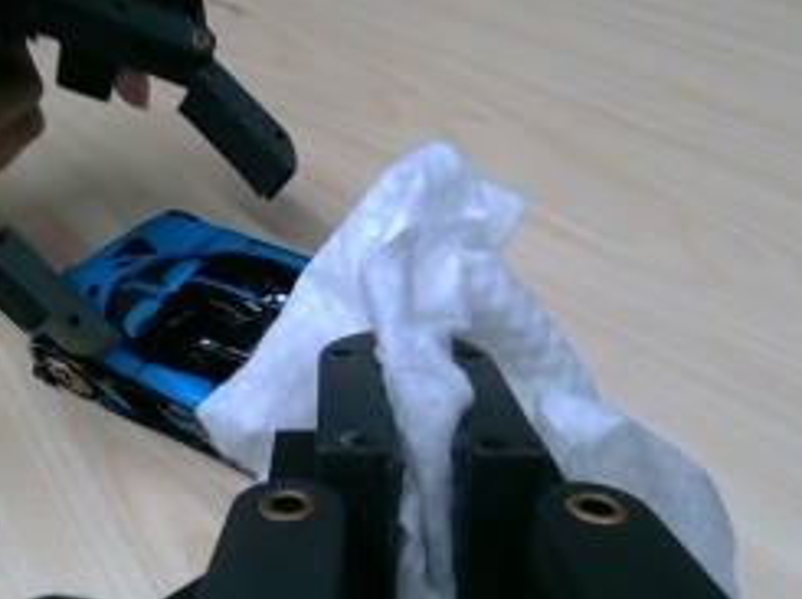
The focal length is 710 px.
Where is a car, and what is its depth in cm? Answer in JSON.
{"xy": [184, 283], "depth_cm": 21.8}
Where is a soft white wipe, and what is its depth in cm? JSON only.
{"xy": [407, 279], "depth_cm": 9.8}
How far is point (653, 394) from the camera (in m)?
0.191
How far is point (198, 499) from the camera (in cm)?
19.4
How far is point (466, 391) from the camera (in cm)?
8.6
